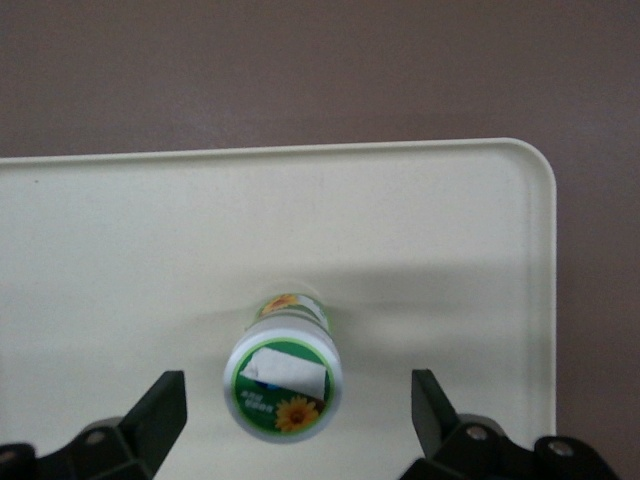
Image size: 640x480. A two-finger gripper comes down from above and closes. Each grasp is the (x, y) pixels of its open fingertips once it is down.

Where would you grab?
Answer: [[215, 351], [358, 372]]

